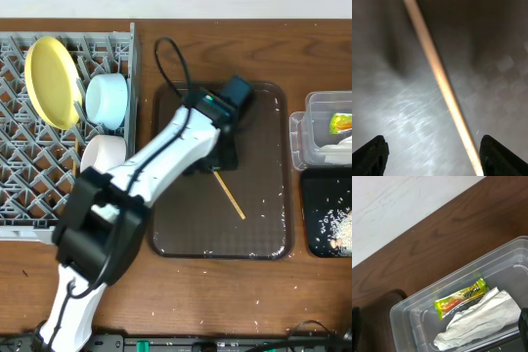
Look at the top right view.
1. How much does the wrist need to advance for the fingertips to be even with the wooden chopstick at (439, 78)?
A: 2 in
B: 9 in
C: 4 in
A: 2 in
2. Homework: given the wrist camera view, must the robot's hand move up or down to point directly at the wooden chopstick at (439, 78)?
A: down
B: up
B: up
